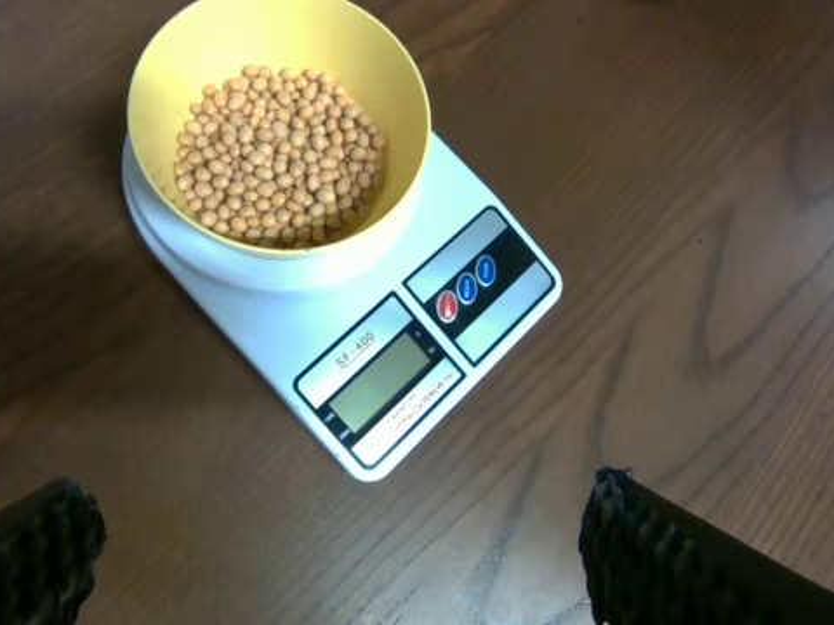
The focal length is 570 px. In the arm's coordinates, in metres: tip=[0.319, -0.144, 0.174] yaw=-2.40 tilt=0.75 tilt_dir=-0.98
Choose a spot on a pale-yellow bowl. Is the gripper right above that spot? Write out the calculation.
Pale-yellow bowl: at (324, 35)
Going straight down, the gripper lands at: (289, 491)
Offset right in the picture ≈ 0.006 m
Offset up in the picture ≈ 0.197 m
Picture right, in the arm's axes = (cos(yaw), sin(yaw)) = (cos(-2.40), sin(-2.40)) = (-0.737, -0.675)
Picture up, in the arm's axes = (-sin(yaw), cos(yaw)) = (0.675, -0.737)
Move = offset right × picture right + offset up × picture up = 0.006 × (-0.737, -0.675) + 0.197 × (0.675, -0.737) = (0.129, -0.149) m
Goal = tip + move = (0.319, -0.144) + (0.129, -0.149) = (0.448, -0.293) m
Distance to move = √(0.129² + (-0.149)²) = 0.197 m
Lined up (within 0.02 m)? 0.197 ≥ 0.02, so no
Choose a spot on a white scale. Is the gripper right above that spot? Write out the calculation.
White scale: at (372, 335)
Going straight down, the gripper lands at: (289, 491)
Offset right in the picture ≈ 0.036 m
Offset up in the picture ≈ 0.072 m
Picture right, in the arm's axes = (cos(yaw), sin(yaw)) = (cos(-2.40), sin(-2.40)) = (-0.737, -0.675)
Picture up, in the arm's axes = (-sin(yaw), cos(yaw)) = (0.675, -0.737)
Move = offset right × picture right + offset up × picture up = 0.036 × (-0.737, -0.675) + 0.072 × (0.675, -0.737) = (0.022, -0.077) m
Goal = tip + move = (0.319, -0.144) + (0.022, -0.077) = (0.341, -0.221) m
Distance to move = √(0.022² + (-0.077)²) = 0.080 m
Lined up (within 0.02 m)? 0.080 ≥ 0.02, so no
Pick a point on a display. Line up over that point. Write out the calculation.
Display: at (400, 363)
Going straight down, the gripper lands at: (289, 491)
Offset right in the picture ≈ 0.050 m
Offset up in the picture ≈ 0.060 m
Picture right, in the arm's axes = (cos(yaw), sin(yaw)) = (cos(-2.40), sin(-2.40)) = (-0.737, -0.675)
Picture up, in the arm's axes = (-sin(yaw), cos(yaw)) = (0.675, -0.737)
Move = offset right × picture right + offset up × picture up = 0.050 × (-0.737, -0.675) + 0.060 × (0.675, -0.737) = (0.004, -0.078) m
Goal = tip + move = (0.319, -0.144) + (0.004, -0.078) = (0.323, -0.222) m
Distance to move = √(0.004² + (-0.078)²) = 0.078 m
Lined up to begin with (within 0.02 m)? 0.078 ≥ 0.02, so no
